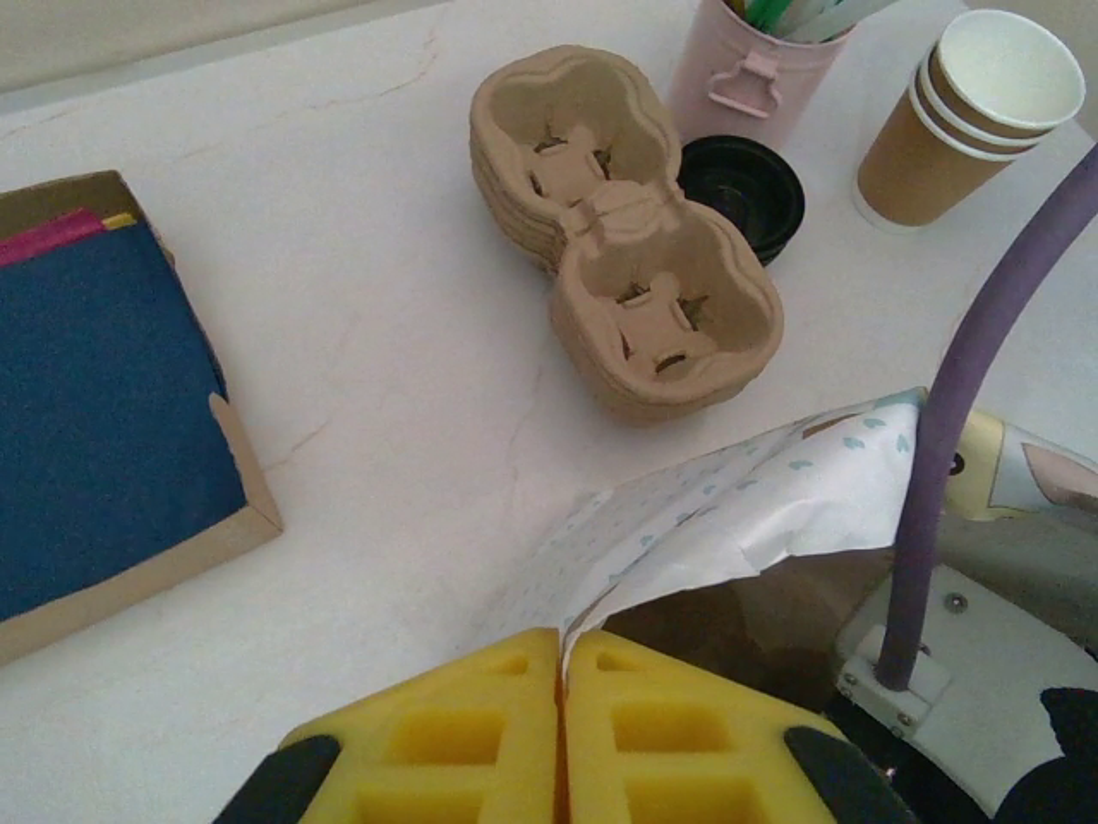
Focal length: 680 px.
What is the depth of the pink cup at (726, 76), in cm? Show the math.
Real size: about 8.2 cm
Endpoints: (680, 65), (808, 98)
Apparent size = sqrt((808 - 680)^2 + (98 - 65)^2) = 132 px
Depth = focal length * real size / apparent size = 680 * 8.2 / 132 = 42.2 cm
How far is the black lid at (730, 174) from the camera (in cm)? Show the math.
Real size: about 8.5 cm
Endpoints: (694, 143), (795, 230)
Apparent size = sqrt((795 - 694)^2 + (230 - 143)^2) = 133 px
Depth = focal length * real size / apparent size = 680 * 8.5 / 133 = 43.5 cm
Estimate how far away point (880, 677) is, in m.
0.173
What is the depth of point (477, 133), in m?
0.358
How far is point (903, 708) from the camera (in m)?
0.171
